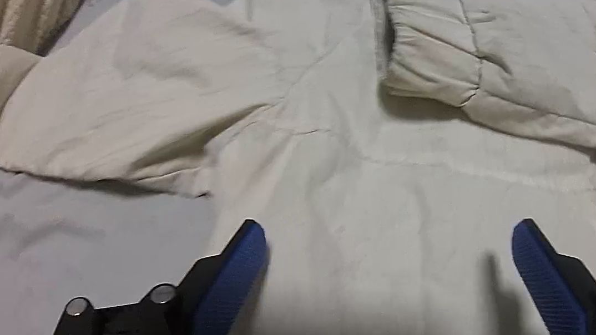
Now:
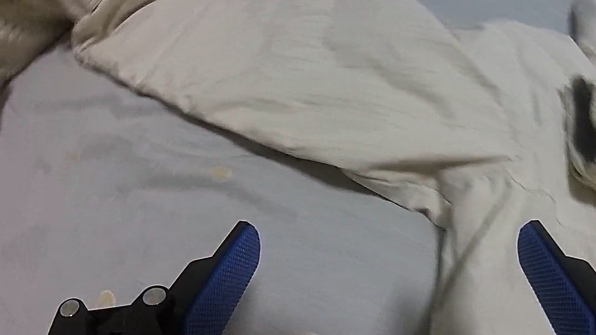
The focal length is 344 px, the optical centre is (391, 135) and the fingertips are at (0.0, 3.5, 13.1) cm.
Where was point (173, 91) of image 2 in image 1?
[26, 160]
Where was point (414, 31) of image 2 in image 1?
[169, 15]
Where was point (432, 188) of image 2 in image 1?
[208, 166]
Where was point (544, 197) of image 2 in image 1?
[322, 136]
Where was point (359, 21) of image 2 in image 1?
[135, 30]
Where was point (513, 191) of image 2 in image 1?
[273, 142]
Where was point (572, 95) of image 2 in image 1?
out of view
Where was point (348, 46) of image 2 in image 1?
[126, 58]
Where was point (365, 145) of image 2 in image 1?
[129, 147]
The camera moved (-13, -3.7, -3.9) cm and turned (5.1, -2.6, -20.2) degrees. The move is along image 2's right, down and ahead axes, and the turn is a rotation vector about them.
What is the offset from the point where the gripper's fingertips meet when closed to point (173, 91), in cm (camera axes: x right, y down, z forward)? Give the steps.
Same point in image 1: (26, 160)
Lens distortion: too large to triangulate
Depth ≈ 21.9 cm
Right of the camera ≈ -16.3 cm
Down from the camera ≈ -3.3 cm
Offset = (right, down, depth) − fingertips = (-16.3, -3.3, 21.9) − (0.0, 3.5, 13.1) = (-16.3, -6.8, 8.8) cm
Between the fingers? no
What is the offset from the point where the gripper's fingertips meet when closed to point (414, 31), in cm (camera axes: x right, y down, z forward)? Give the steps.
Same point in image 1: (169, 15)
Lens distortion: too large to triangulate
Depth ≈ 25.6 cm
Right of the camera ≈ 1.8 cm
Down from the camera ≈ -8.0 cm
Offset = (right, down, depth) − fingertips = (1.8, -8.0, 25.6) − (0.0, 3.5, 13.1) = (1.8, -11.5, 12.5) cm
Between the fingers? no
